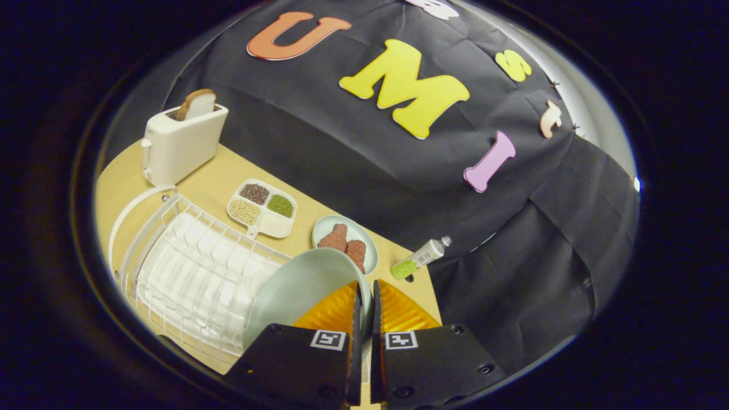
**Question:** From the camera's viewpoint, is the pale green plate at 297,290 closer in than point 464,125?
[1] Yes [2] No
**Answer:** 1

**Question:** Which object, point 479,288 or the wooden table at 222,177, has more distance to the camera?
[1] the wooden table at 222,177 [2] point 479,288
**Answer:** 2

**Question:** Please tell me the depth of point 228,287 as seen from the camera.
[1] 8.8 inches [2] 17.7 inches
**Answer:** 1

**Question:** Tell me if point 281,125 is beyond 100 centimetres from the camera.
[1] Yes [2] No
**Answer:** 2

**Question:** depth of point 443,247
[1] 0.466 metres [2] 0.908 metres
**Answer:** 1

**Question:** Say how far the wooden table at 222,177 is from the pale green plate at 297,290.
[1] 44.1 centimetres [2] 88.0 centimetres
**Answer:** 1

